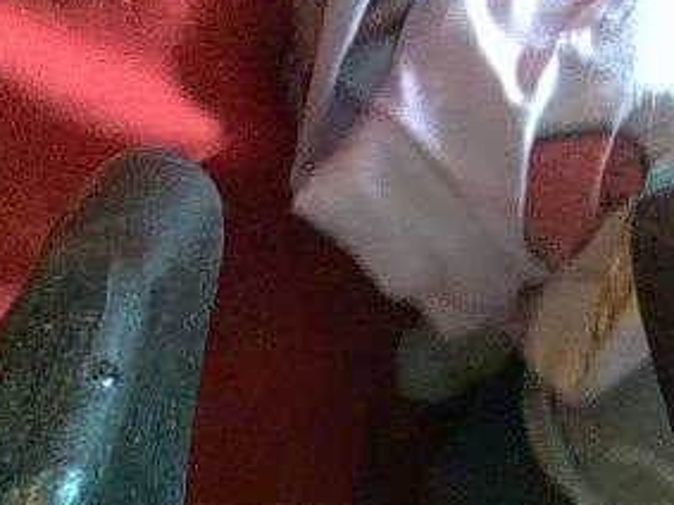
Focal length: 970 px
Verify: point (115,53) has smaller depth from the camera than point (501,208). yes
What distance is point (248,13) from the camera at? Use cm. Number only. 38.1
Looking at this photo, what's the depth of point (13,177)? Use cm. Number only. 30.2
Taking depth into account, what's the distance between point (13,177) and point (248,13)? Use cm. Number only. 12.6
